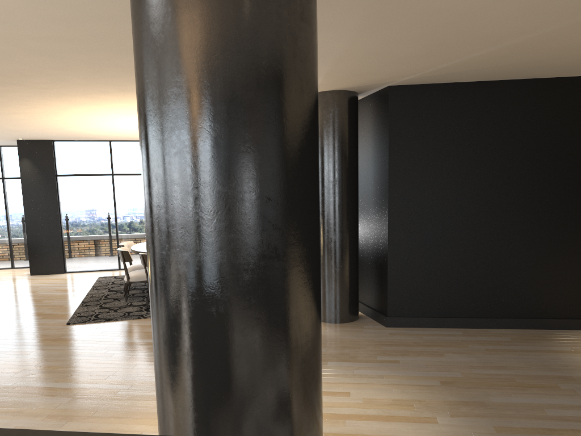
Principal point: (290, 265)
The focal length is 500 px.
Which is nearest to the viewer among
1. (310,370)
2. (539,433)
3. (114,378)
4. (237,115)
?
(237,115)

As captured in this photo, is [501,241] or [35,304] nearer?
[501,241]

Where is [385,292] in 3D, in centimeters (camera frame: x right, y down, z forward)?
(112, 31, 591)

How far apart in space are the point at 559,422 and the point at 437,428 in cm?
86

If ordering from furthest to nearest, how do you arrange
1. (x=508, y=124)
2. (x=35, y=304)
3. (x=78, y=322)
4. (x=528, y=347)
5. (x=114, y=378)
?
(x=35, y=304) > (x=78, y=322) > (x=508, y=124) > (x=528, y=347) > (x=114, y=378)

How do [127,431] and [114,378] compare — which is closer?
[127,431]

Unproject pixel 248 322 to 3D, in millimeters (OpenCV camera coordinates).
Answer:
(-181, 241, 2149)

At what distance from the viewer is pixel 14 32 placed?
344 centimetres

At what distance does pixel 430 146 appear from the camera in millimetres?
5543

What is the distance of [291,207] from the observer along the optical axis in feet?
7.28

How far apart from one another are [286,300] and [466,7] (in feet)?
7.58

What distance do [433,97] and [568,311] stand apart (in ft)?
9.26

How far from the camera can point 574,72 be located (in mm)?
5079

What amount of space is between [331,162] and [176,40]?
4.03m

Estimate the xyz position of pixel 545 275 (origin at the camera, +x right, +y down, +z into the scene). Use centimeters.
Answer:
(284, 10, 558)

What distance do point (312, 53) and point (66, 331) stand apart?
5019 mm

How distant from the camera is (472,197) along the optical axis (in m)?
5.56

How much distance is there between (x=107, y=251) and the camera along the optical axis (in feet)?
35.3

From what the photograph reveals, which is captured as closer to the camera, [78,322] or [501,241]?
[501,241]

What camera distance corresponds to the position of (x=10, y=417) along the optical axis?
12.2ft

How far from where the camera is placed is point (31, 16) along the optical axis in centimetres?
316

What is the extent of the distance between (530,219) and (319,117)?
2.62m

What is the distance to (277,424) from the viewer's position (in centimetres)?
229
